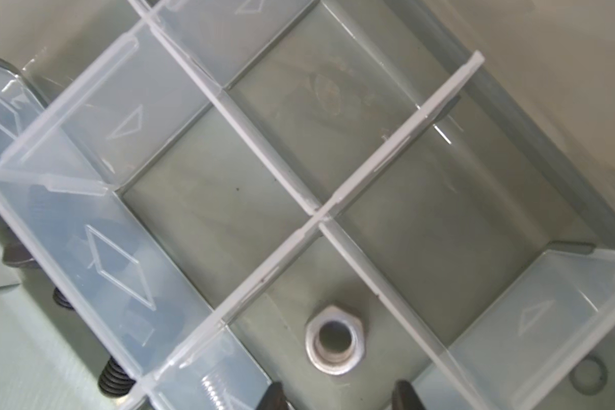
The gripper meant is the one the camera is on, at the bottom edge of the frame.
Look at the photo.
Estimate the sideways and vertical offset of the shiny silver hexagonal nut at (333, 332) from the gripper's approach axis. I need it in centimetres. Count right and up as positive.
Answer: [-0.1, -2.4]
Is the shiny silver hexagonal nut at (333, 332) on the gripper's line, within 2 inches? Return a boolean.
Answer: true
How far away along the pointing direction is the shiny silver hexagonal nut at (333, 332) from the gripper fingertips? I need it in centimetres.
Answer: 4.6
